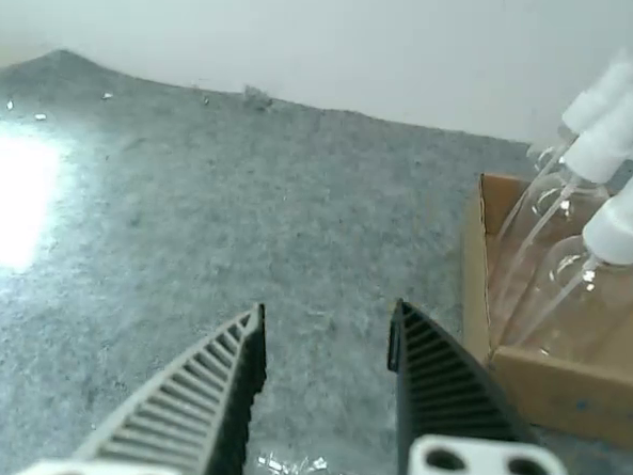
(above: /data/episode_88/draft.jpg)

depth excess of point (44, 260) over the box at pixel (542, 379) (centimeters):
9.0
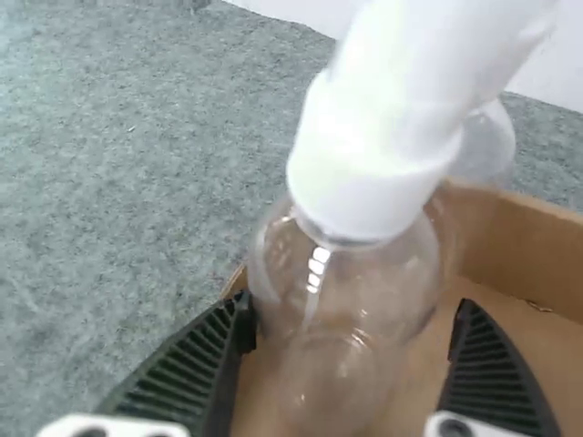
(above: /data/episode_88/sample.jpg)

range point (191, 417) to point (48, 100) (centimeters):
25.9
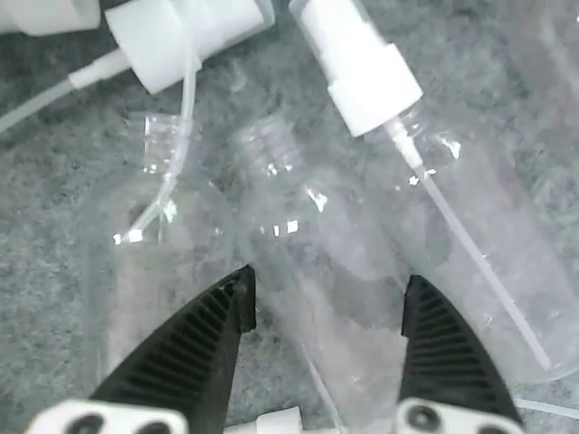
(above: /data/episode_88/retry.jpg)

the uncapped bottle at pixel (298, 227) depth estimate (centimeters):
14.2
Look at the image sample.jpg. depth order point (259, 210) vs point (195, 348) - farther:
point (259, 210)
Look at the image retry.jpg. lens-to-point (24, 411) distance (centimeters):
15.9
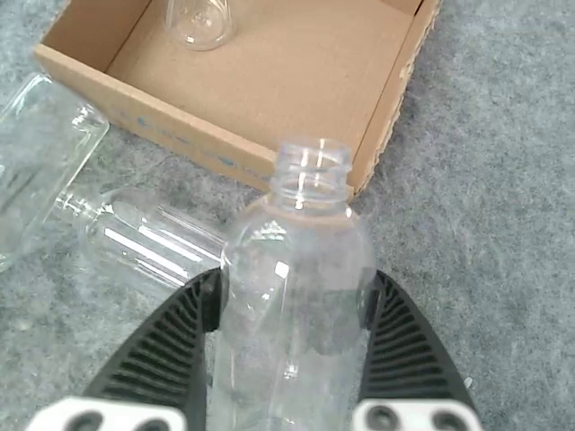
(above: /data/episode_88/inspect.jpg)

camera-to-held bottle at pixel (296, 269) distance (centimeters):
13.5
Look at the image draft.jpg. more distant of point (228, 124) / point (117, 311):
point (228, 124)
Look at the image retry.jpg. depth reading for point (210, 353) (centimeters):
9.7
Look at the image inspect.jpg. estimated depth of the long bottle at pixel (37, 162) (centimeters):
22.2
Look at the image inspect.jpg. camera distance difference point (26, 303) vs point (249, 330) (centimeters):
6.8
